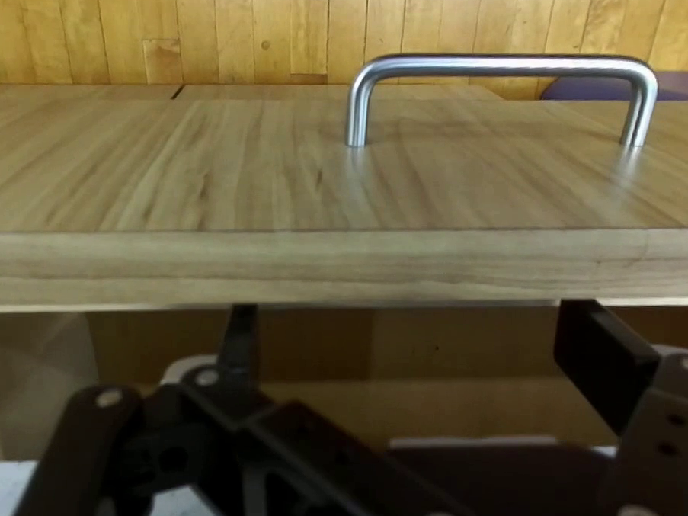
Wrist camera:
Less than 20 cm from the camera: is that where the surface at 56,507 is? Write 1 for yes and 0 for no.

1

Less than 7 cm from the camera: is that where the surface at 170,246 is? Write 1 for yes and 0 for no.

0

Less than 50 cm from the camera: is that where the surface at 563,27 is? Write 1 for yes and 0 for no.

0

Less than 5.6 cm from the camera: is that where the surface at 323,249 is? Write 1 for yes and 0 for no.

0

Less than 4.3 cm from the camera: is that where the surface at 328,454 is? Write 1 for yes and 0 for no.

0

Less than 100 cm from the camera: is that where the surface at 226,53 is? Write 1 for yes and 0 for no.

1

